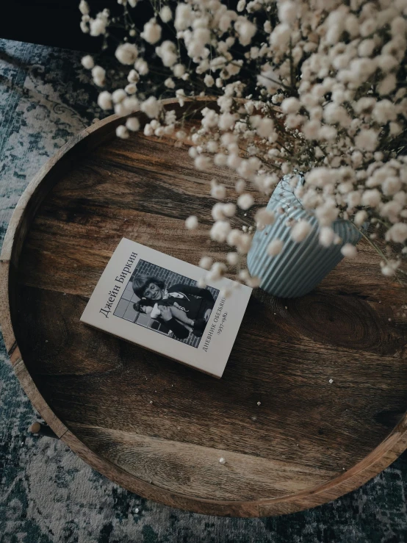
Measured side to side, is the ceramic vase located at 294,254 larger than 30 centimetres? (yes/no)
no
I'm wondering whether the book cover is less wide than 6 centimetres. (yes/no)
no
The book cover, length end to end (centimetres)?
20.7
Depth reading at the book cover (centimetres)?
95.4
